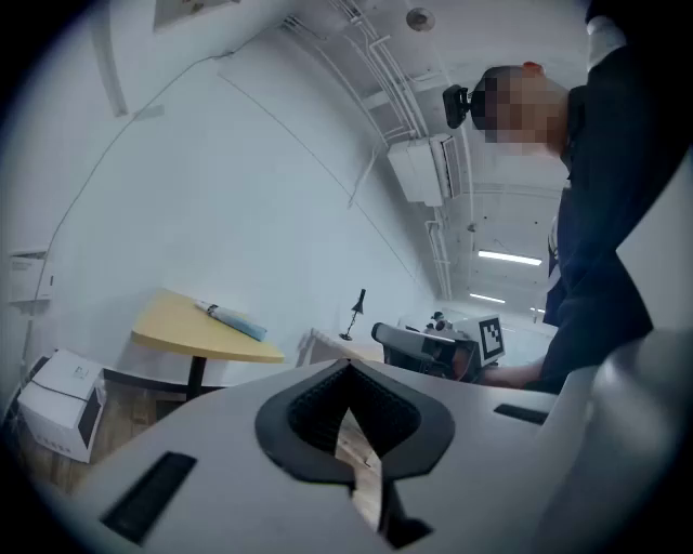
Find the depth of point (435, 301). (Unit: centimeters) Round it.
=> About 623 cm
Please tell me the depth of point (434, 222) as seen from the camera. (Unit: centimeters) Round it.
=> About 252 cm
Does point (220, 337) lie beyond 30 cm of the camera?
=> Yes
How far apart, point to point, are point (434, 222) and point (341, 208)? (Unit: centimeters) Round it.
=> About 181 cm
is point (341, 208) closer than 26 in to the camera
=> No
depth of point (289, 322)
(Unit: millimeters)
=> About 1384 mm
